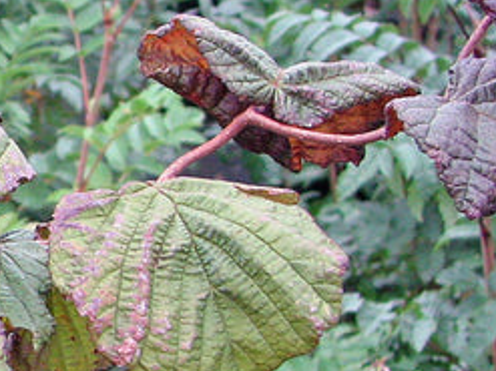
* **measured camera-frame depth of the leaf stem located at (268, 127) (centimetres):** 68.5
